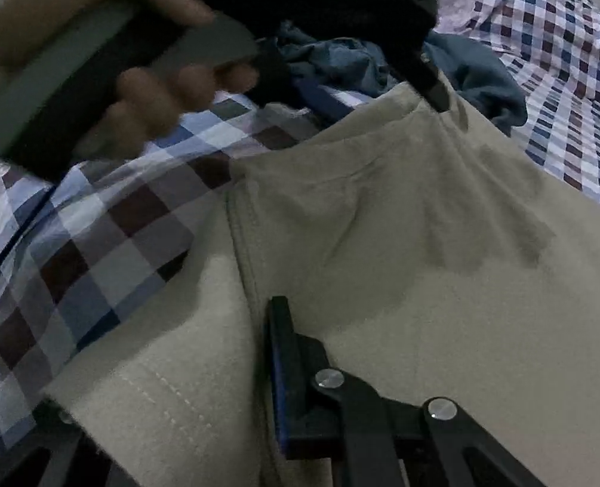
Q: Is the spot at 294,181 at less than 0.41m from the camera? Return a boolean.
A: True
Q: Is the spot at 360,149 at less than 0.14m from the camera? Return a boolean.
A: False
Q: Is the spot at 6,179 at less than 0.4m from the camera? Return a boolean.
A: True
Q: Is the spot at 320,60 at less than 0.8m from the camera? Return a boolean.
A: True
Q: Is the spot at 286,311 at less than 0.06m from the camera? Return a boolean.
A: False
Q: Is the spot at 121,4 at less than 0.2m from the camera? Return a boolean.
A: True
